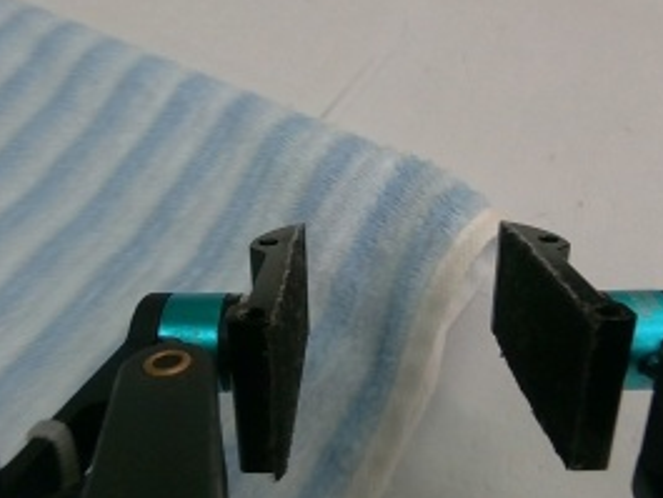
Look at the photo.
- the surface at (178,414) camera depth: 2.4 inches.
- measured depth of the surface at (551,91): 7.3 inches.
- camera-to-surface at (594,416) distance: 2.8 inches.
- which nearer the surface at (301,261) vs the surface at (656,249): The surface at (301,261).
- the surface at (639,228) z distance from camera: 6.1 inches.
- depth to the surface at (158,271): 6.0 inches.
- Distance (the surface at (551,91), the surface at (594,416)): 5.7 inches.
